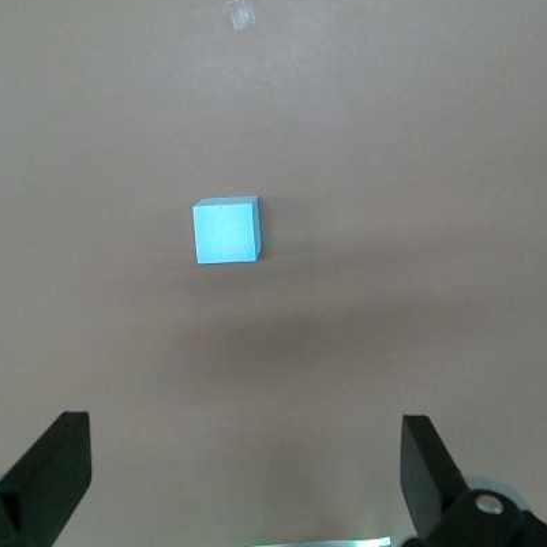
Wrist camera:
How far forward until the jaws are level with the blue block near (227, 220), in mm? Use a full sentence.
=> In the gripper's forward direction, the gap from the tips to the blue block near (227, 220) measures 385 mm.
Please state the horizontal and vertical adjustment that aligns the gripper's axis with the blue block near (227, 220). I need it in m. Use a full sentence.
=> The sideways and vertical offset from the gripper's axis to the blue block near (227, 220) is 0.046 m to the left and 0.034 m up.
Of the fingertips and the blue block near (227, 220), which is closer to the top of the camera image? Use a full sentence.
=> The blue block near (227, 220) is nearer the top of the camera image than the fingertips.
